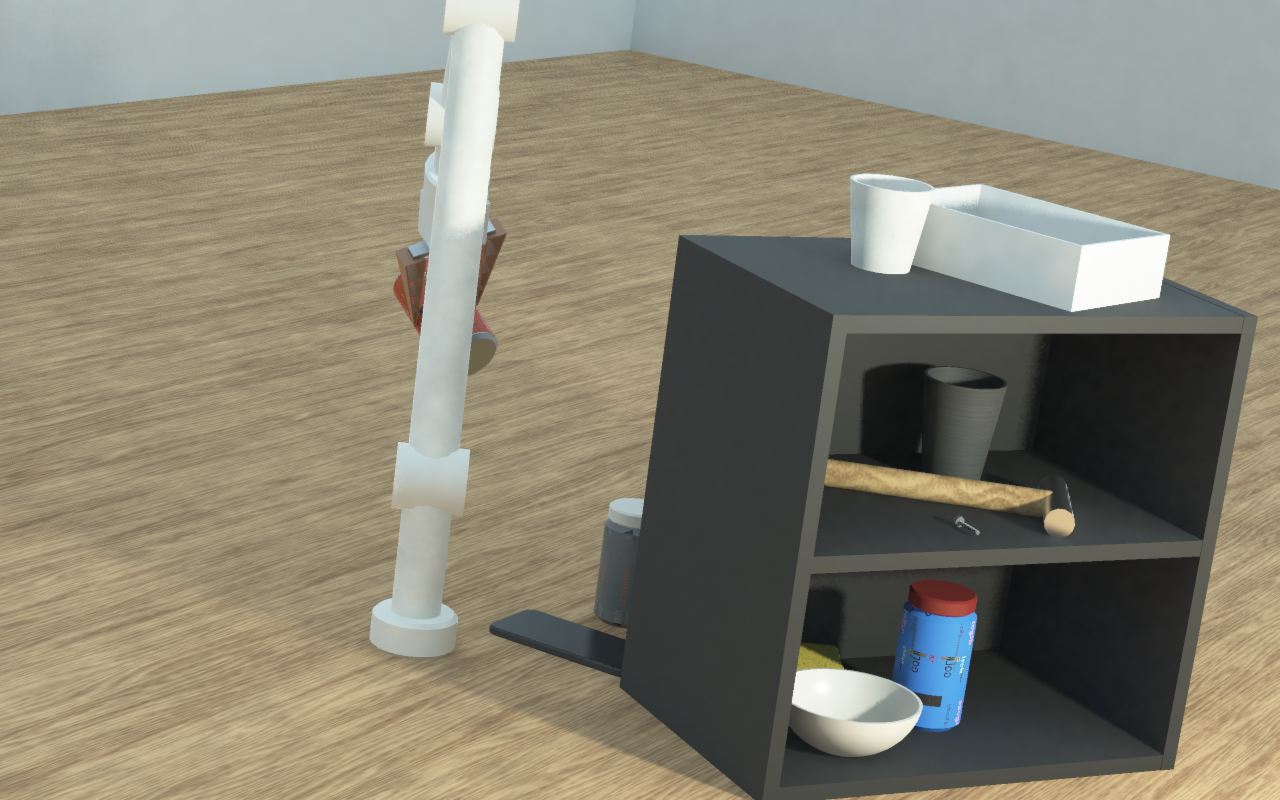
Prompt: Hey, how wide's the cup at <959, 420>?
Response: 0.2ft.

